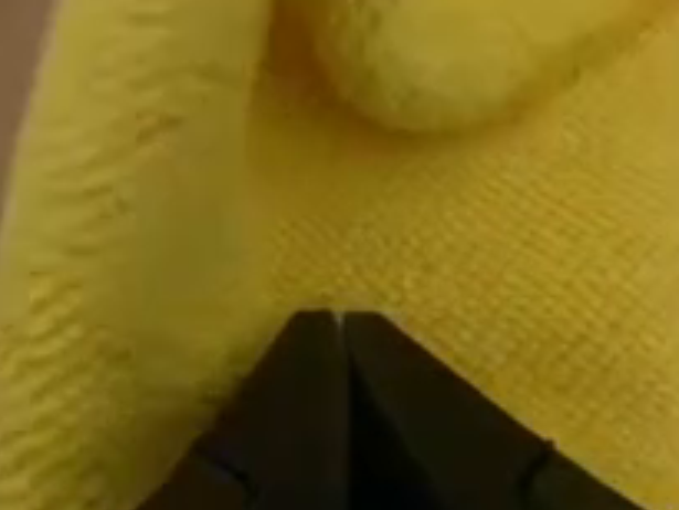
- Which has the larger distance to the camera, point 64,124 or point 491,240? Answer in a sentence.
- Ranking point 64,124 and point 491,240 by depth, the farther comes out as point 491,240.
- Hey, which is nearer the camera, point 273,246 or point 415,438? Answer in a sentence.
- Looking at point 273,246 and point 415,438, what sits nearer the lens is point 415,438.
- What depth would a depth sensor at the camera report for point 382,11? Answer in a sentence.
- The camera sees point 382,11 at a depth of 10.5 cm.
